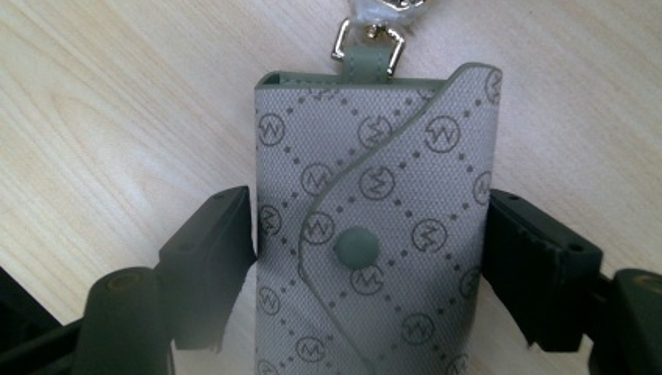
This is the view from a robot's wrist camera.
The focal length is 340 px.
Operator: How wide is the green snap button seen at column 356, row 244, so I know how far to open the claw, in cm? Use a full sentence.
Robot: The real-world width of the green snap button seen at column 356, row 244 is close to 1.1 centimetres.
